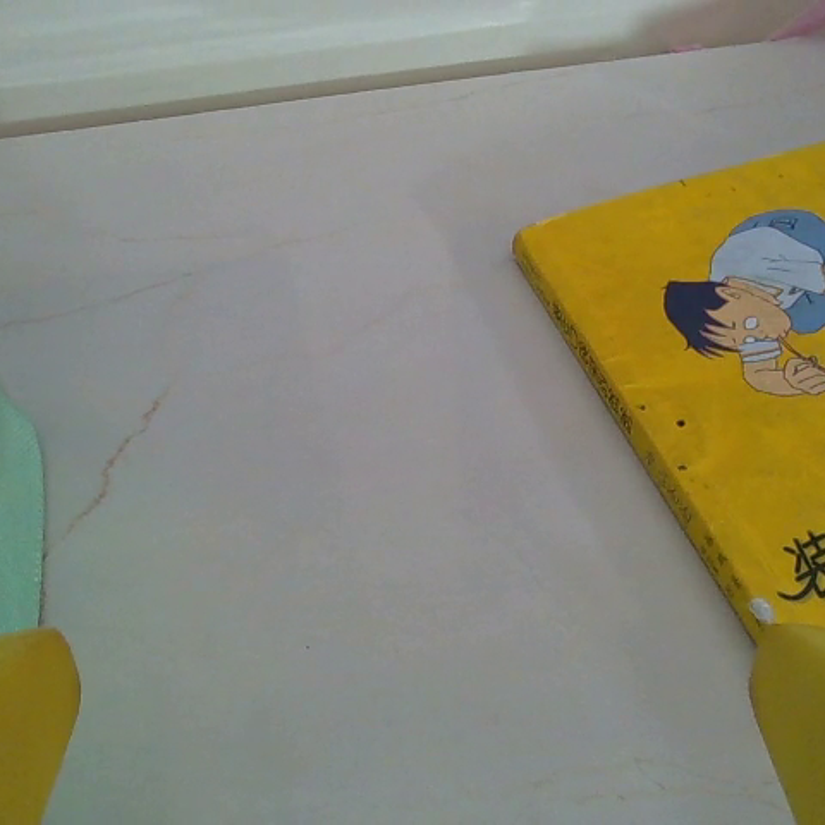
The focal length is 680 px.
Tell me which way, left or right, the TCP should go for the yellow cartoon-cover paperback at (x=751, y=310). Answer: right
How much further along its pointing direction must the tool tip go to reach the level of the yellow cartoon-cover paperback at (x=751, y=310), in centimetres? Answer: 13.7
